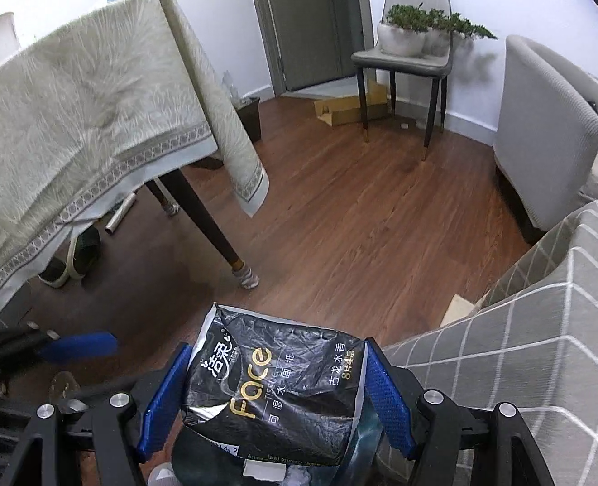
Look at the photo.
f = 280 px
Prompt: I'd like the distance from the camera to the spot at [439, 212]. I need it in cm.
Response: About 87.9 cm.

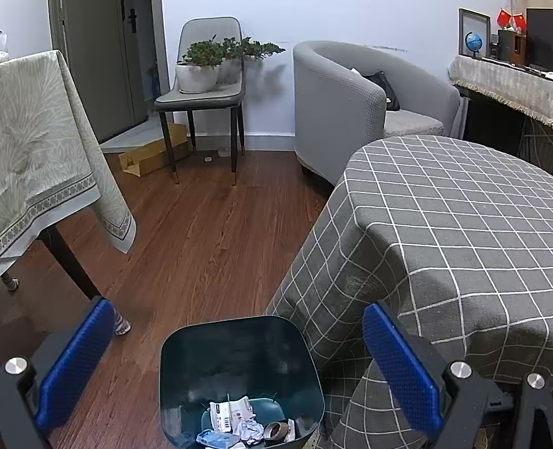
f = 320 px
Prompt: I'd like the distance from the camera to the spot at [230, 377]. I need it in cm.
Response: About 60.7 cm.

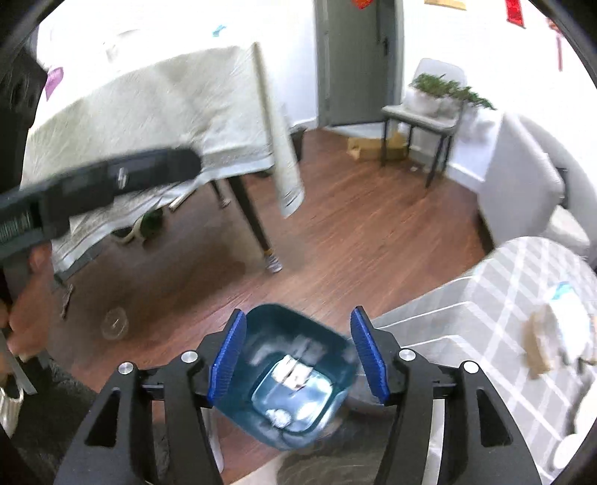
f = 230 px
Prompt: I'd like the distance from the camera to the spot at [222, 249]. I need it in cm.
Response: About 93.2 cm.

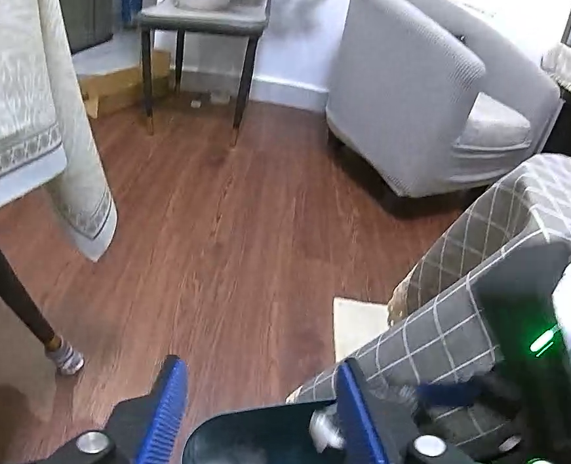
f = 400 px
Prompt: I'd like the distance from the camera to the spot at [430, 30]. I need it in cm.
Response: About 88.1 cm.

